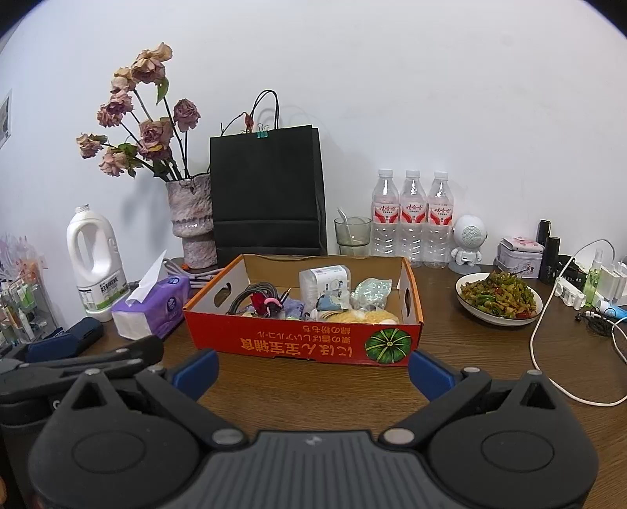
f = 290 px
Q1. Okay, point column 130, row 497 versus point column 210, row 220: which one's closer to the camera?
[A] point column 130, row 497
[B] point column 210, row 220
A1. A

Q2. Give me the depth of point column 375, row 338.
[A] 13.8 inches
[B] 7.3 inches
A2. A

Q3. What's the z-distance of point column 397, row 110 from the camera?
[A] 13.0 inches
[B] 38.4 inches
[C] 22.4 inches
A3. C

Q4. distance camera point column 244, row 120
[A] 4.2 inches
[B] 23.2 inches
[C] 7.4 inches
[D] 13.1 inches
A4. B

